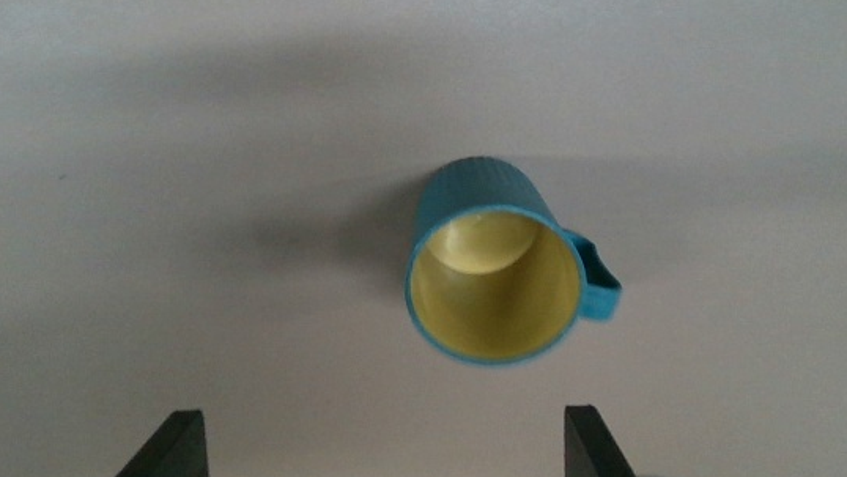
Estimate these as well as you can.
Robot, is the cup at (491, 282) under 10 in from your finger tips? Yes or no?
Yes

